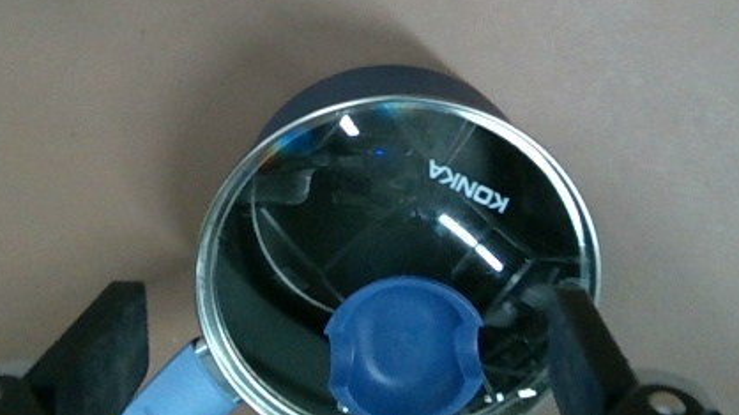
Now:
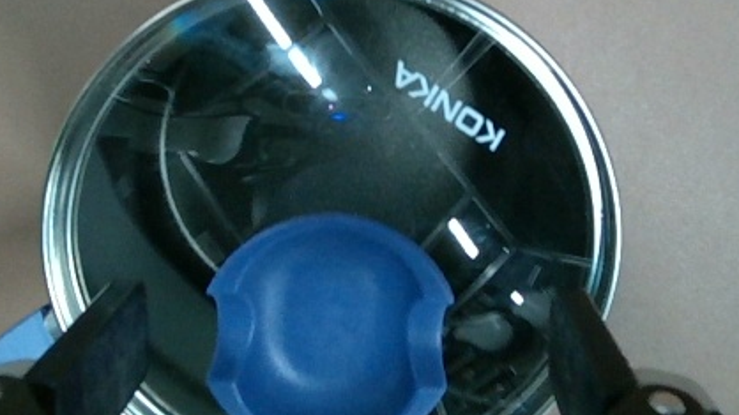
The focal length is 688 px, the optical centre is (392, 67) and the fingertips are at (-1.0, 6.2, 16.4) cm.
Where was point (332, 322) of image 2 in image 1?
[405, 343]
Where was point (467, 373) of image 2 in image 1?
[505, 355]
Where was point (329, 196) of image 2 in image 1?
[392, 253]
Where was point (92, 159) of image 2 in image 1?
[221, 241]
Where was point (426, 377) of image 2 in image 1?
[470, 372]
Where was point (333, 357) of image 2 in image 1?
[407, 364]
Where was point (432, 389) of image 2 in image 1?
[474, 380]
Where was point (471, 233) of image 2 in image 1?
[494, 252]
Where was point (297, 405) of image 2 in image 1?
[387, 397]
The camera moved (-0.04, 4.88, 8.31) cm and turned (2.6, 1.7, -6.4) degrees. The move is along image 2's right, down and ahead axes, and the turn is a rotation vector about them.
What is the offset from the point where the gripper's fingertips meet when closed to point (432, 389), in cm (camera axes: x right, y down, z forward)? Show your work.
Same point in image 1: (474, 380)
Lens distortion: small, but the point shifts too little to triangulate reliably
Estimated depth ≈ 15.5 cm
Right of the camera = (x - centre x) * depth / focal length = (432 - 392) * 15.5 / 688 = 0.9 cm
Down from the camera = (y - centre y) * depth / focal length = (389 - 67) * 15.5 / 688 = 7.3 cm
Offset = (right, down, depth) - fingertips = (0.9, 7.3, 15.5) - (-1.0, 6.2, 16.4) = (1.9, 1.1, -0.9) cm
Between the fingers? maybe
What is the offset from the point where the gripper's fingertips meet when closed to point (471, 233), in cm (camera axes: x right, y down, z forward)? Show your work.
Same point in image 1: (494, 252)
Lens distortion: small
Corrected for the turn = (494, 252) rotated by (-2.6, -1.7, 6.4) degrees = (451, 294)
Shift in y = 294 - 233 = 61 px
Pixels from centre = 294 - 67 = 227 px
Depth = (focal length * move down - pixels from centre * move ahead) / shift = (688 * 4.88 - 227 * 8.31) / 61 = (3357.44 - 1886.37) / 61 = 1471.07 / 61 = 24.1 cm
Right of the camera = (x - centre x) * depth / focal length = (471 - 392) * 24.1 / 688 = 2.8 cm
Down from the camera = (y - centre y) * depth / focal length = (233 - 67) * 24.1 / 688 = 5.8 cm
Offset = (right, down, depth) - fingertips = (2.8, 5.8, 24.1) - (-1.0, 6.2, 16.4) = (3.8, -0.4, 7.7) cm
Between the fingers? no
